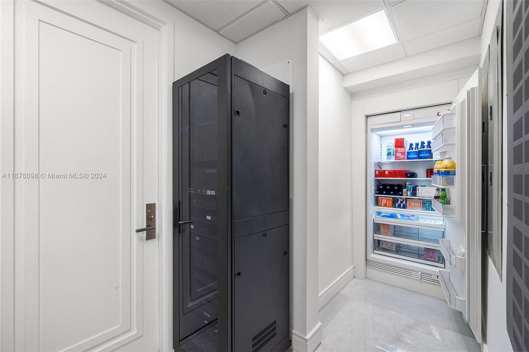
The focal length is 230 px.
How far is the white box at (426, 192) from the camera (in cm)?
276.8
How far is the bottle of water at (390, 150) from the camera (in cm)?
319.9
